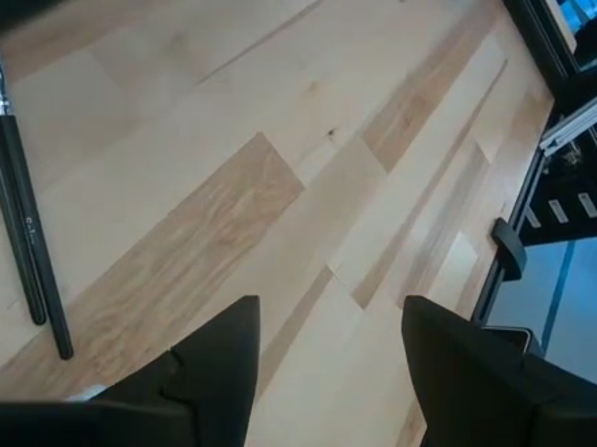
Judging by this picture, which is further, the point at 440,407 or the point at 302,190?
the point at 302,190

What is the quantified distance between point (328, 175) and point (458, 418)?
0.760 ft

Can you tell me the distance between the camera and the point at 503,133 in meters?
0.475

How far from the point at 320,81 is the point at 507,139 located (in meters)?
0.269

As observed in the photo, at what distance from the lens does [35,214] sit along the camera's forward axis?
18.6cm

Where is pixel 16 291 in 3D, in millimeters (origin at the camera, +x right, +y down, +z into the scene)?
(-116, 28, 178)

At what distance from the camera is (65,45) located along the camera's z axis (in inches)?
8.29

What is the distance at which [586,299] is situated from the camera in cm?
259.2

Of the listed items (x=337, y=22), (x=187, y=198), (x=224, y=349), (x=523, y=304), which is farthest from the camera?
(x=523, y=304)

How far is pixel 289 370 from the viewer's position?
0.813 feet

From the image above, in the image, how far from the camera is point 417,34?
407 millimetres

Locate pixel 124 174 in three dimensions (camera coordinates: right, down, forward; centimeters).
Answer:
(-8.5, -2.4, 21.5)

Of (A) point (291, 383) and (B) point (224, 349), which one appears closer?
(B) point (224, 349)

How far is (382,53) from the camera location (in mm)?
368

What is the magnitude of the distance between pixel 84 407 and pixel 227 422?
0.137 ft

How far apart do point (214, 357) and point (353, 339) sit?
8.82 inches

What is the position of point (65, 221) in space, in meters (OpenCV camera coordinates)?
(-0.104, -0.001, 0.194)

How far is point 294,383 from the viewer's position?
0.249 metres

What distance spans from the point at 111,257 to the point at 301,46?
198 millimetres

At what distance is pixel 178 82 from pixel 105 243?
9.9 cm

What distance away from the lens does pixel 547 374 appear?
67 millimetres

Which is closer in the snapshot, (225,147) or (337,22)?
(225,147)

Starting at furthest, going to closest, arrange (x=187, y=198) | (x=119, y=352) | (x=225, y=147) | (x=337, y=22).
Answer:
(x=337, y=22)
(x=225, y=147)
(x=187, y=198)
(x=119, y=352)
